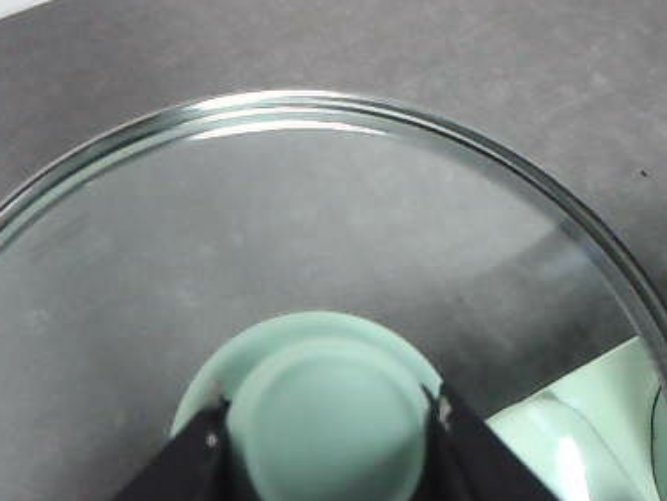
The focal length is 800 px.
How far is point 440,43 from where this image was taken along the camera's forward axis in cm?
53.7

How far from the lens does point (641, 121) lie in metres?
0.521

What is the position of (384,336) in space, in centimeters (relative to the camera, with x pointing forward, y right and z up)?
(12.0, 0.7, -1.3)

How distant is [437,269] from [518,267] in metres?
0.049

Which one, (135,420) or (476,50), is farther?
(476,50)

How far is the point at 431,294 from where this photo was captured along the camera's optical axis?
0.466 meters

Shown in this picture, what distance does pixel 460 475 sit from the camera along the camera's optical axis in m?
0.096

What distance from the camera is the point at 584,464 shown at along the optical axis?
347mm

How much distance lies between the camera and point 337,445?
0.108m

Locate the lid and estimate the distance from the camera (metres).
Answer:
(284, 333), 0.121 metres

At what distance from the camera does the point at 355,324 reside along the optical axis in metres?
0.121

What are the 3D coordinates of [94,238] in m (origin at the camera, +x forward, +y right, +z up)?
(0.465, -0.138, 0.007)

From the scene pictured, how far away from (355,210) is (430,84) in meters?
0.106

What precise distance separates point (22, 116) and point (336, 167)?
19.6cm

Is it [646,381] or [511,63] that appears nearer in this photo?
[646,381]

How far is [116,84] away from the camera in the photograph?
50.7 centimetres

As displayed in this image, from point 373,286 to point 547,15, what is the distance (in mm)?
238

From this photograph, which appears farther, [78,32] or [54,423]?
[78,32]
